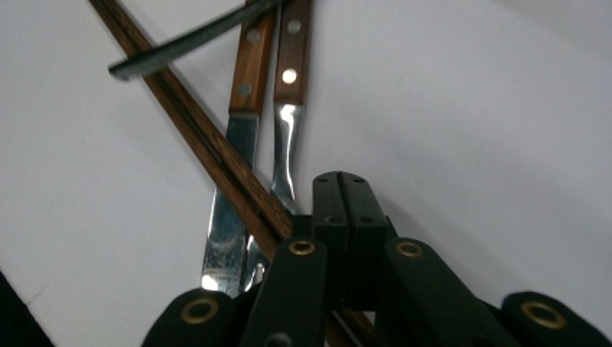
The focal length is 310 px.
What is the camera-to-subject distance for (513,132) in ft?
0.41

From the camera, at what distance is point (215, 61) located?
0.14 meters

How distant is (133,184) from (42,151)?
0.05 meters

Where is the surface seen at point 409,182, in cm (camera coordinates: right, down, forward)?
(4.0, 0.4, 12.1)

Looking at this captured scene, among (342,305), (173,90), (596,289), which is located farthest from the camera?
(173,90)

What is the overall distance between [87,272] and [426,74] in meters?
0.16

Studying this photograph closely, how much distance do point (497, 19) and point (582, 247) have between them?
0.338 ft

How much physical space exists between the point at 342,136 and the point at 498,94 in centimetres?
6.8

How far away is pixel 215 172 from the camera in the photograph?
122 millimetres

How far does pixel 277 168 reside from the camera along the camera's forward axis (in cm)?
12.5

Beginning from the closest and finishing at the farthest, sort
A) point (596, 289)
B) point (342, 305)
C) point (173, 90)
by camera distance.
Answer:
point (342, 305)
point (596, 289)
point (173, 90)

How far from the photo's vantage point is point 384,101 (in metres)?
0.13

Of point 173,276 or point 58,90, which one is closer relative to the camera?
point 173,276

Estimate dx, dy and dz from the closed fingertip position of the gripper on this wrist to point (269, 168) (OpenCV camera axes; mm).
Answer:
(-24, -9, 15)

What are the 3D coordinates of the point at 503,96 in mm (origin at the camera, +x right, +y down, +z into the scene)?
(82, -32, 130)

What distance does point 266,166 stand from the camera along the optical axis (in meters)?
0.13

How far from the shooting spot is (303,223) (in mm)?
85

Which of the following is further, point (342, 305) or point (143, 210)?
point (143, 210)

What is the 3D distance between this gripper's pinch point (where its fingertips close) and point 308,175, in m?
0.02

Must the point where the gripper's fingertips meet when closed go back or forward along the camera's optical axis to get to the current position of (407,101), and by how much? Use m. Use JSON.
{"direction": "forward", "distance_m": 0.021}

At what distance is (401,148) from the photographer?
127mm

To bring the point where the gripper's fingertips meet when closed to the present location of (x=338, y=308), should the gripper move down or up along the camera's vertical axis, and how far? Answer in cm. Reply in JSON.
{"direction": "down", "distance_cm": 2.6}

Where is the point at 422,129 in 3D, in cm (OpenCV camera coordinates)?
(4.8, -1.8, 13.0)

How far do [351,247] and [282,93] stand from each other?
0.254 ft

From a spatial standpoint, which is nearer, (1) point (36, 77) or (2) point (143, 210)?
(2) point (143, 210)

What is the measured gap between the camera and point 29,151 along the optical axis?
5.26 inches
